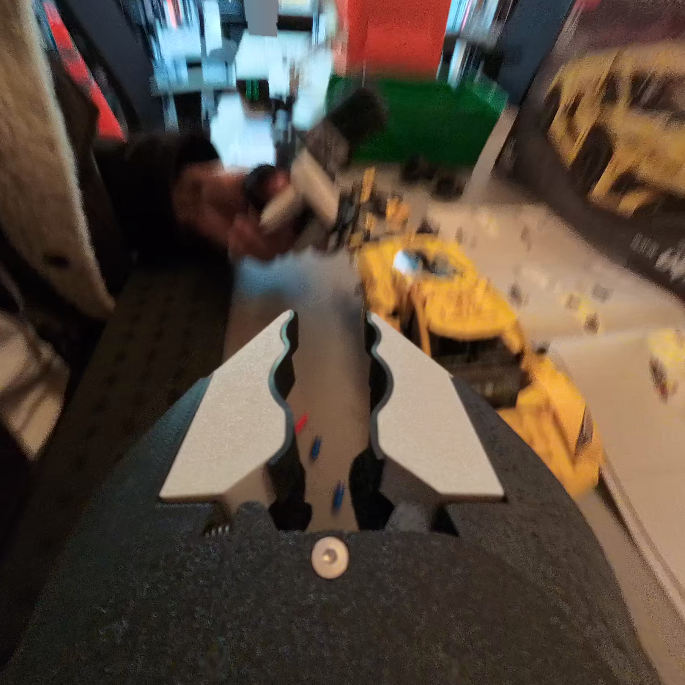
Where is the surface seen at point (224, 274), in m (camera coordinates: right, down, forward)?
(-0.124, -0.071, 0.321)

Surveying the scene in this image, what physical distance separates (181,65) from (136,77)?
9.918 feet

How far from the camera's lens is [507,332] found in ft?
0.842

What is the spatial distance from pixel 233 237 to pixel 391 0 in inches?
37.50

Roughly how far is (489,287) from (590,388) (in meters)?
0.114

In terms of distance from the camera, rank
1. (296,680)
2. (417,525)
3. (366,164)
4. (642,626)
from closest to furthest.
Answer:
1. (296,680)
2. (417,525)
3. (642,626)
4. (366,164)

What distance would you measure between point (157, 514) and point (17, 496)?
0.207 meters

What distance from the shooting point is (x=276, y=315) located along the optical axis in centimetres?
30.4

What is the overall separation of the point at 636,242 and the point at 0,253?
25.05 inches

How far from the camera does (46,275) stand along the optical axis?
22.3cm

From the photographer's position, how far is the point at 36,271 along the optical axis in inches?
8.57

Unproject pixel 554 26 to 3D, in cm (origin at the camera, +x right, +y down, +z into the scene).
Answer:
(65.1, -97.1, 97.3)

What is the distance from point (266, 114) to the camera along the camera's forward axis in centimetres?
71.7

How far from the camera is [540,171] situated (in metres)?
0.499

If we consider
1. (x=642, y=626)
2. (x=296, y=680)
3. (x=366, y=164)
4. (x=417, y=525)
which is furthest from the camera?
(x=366, y=164)

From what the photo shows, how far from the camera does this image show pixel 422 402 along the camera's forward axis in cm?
8.5

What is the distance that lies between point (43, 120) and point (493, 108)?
616mm

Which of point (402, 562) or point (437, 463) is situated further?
point (437, 463)

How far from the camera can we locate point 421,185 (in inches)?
20.53

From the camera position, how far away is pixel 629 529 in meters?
0.201

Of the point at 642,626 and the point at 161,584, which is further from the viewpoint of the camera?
the point at 642,626

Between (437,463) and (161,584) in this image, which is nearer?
(161,584)

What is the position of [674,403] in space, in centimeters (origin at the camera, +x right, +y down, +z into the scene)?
(26.7, 5.0, 25.1)
